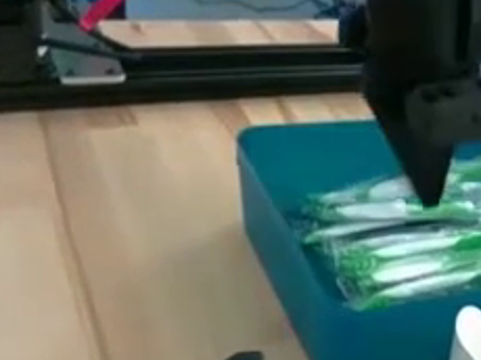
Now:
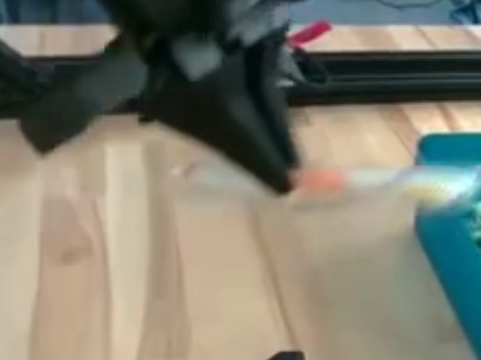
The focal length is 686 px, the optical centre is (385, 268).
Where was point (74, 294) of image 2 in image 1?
out of view
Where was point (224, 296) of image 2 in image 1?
[25, 311]
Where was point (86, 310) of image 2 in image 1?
out of view
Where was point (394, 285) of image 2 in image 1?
[220, 287]
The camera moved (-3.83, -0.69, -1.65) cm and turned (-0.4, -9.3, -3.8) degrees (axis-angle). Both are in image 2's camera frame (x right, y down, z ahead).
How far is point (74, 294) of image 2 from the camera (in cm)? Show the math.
Match in image 1: out of view, so can't triangulate
Depth ≈ 40.7 cm
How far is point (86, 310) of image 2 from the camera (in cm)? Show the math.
Match in image 1: out of view, so can't triangulate
Depth ≈ 39.7 cm
